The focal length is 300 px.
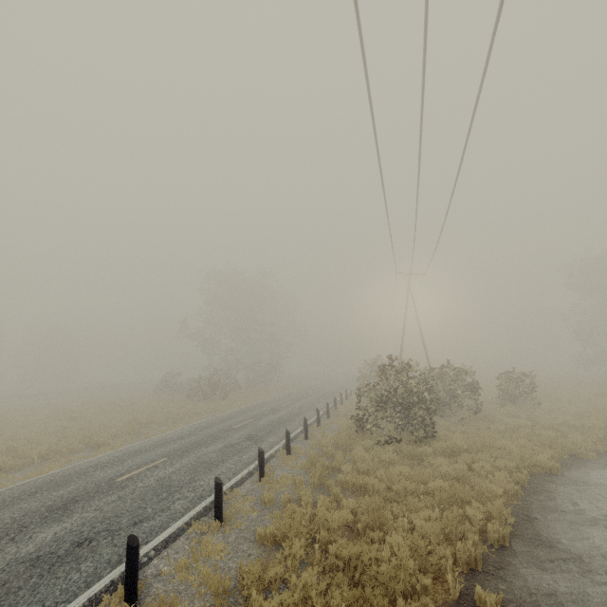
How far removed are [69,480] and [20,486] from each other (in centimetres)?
155

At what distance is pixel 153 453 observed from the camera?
12.5 metres

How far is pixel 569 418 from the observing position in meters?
15.7

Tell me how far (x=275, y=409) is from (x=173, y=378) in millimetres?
20185

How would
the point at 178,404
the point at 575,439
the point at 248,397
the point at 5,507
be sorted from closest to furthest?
the point at 5,507 → the point at 575,439 → the point at 178,404 → the point at 248,397

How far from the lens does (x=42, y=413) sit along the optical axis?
1063 inches

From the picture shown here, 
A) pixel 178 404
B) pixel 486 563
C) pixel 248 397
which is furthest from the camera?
pixel 248 397

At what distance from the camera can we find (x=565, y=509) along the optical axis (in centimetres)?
777

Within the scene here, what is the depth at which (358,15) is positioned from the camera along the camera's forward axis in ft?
19.8

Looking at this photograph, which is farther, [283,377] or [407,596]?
[283,377]

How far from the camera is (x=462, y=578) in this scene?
213 inches

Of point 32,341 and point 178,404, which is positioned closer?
point 178,404

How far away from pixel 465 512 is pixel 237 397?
26.7m

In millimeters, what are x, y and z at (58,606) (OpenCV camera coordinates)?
(-3894, 4813, 4820)

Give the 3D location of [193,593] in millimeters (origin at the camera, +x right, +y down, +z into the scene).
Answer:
(-1894, 4967, 5203)

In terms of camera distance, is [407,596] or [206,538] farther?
[206,538]

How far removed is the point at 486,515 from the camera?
23.8 feet

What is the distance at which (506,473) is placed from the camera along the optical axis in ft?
30.4

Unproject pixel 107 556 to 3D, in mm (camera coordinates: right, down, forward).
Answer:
(-3879, 5007, 6012)

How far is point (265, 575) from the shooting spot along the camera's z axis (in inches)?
201

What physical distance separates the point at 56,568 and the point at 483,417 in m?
17.3
